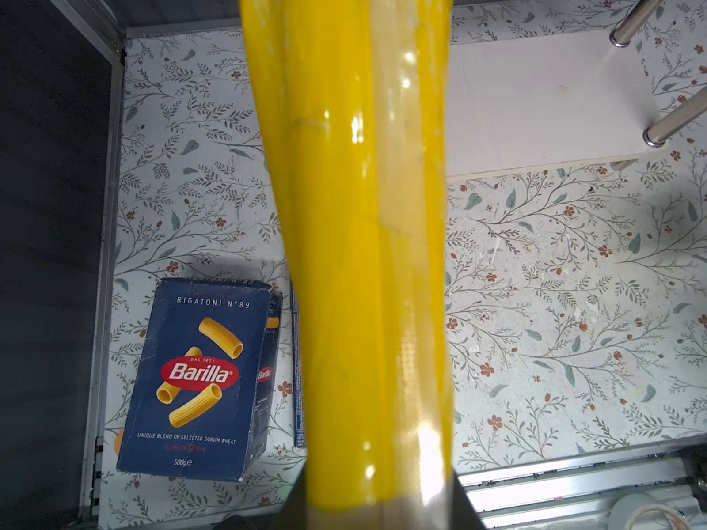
What depth would a depth sensor at the camera report for the spot at pixel (502, 244) (cm)? Tell me briefly. -> Maybe 43.3cm.
Depth-wise, the spot at pixel (30, 506) or the spot at pixel (125, 130): which comes first? Answer in a sentence. -> The spot at pixel (30, 506) is nearer the lens.
Depth estimate for the spot at pixel (119, 408), please. [cm] Answer in a sentence. -> It's 42.4cm away.
